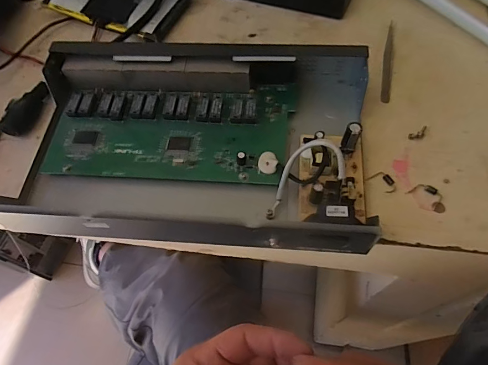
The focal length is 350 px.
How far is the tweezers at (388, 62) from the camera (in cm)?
35.2
